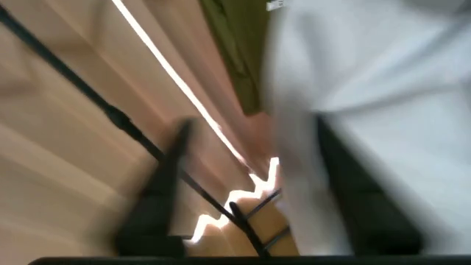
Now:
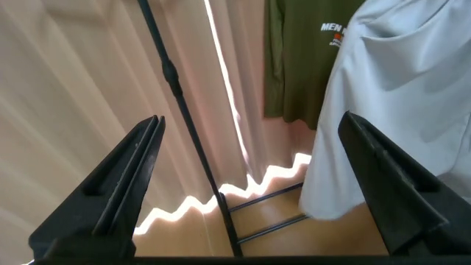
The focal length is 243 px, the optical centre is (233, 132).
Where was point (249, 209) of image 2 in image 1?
[265, 208]
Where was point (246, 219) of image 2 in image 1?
[265, 220]
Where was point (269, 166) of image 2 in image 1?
[271, 159]
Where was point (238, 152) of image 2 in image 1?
[232, 158]
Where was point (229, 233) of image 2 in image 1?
[252, 241]
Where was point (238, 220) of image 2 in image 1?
[257, 224]
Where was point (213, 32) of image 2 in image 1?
[154, 52]
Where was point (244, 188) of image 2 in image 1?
[252, 190]
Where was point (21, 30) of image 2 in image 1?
out of view
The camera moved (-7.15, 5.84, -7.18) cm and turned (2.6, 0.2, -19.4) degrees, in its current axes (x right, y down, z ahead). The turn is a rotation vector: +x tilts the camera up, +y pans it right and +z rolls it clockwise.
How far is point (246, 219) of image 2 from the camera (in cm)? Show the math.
In image 1: (265, 220)
Lens distortion: small
Corrected for the turn = (265, 220) rotated by (-2.6, -0.2, 19.4) degrees = (231, 238)
Parallax in y = 238 - 219 = 19 px
Pixels from centre = 238 - 132 = 106 px
Depth = (focal length * move down - pixels from centre * move ahead) / parallax = (243 * 5.84 - 106 * (-7.18)) / 19 = (1419.12 - (-761.08)) / 19 = 2180.2 / 19 = 114.7 cm
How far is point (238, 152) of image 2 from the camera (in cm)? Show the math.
In image 1: (232, 158)
Lens distortion: small
Corrected for the turn = (232, 158) rotated by (-2.6, -0.2, 19.4) degrees = (221, 167)
Parallax in x = 221 - 238 = -17 px
Pixels from centre = 221 - 233 = -12 px
Depth = (focal length * move right - pixels from centre * move ahead) / parallax = (243 * (-7.15) - (-12) * (-7.18)) / (-17) = (-1737.45 - 86.16) / (-17) = -1823.61 / (-17) = 107.3 cm
